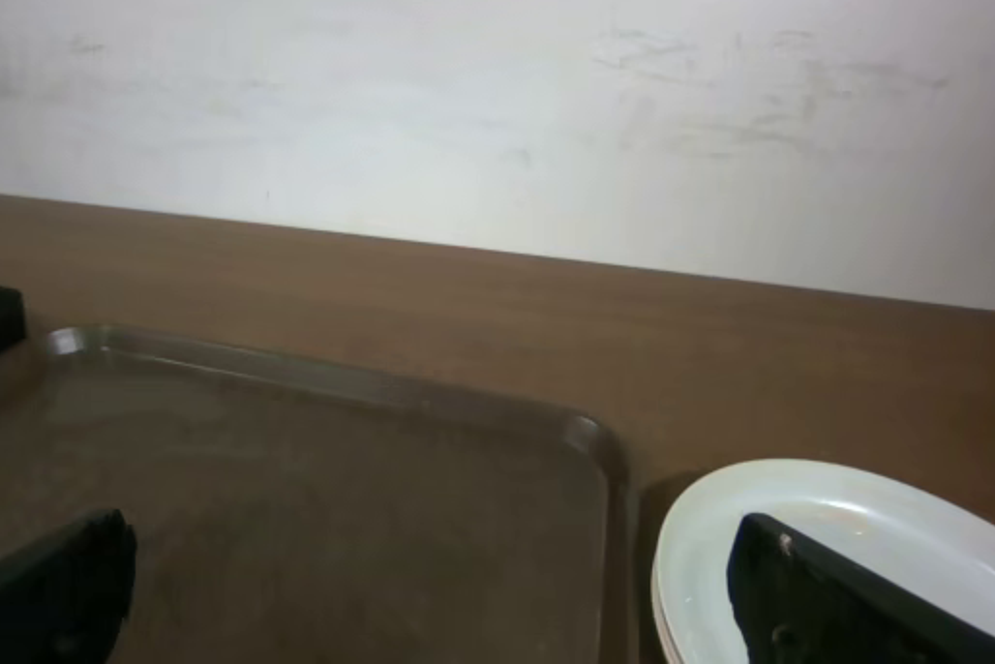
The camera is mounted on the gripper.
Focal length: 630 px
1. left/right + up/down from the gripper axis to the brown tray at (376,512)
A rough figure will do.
Left: 3 cm and down: 16 cm
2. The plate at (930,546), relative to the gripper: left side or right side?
Right
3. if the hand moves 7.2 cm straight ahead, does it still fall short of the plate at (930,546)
Yes
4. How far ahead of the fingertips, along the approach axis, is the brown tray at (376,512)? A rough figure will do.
~18 cm
